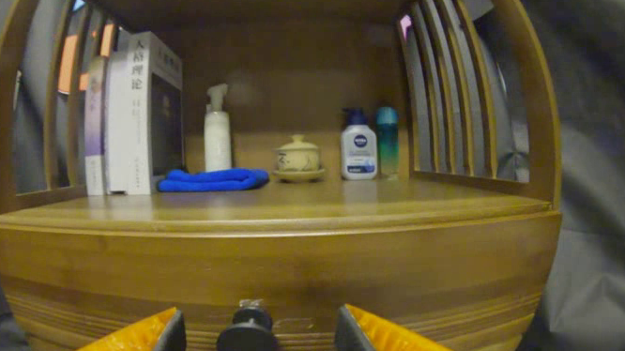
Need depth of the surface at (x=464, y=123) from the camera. 36.0 cm
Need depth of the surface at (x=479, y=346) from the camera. 19.9 cm
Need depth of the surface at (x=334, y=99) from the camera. 53.9 cm
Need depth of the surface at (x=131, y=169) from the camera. 35.1 cm
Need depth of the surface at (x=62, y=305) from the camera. 16.4 cm
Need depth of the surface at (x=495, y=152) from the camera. 30.5 cm
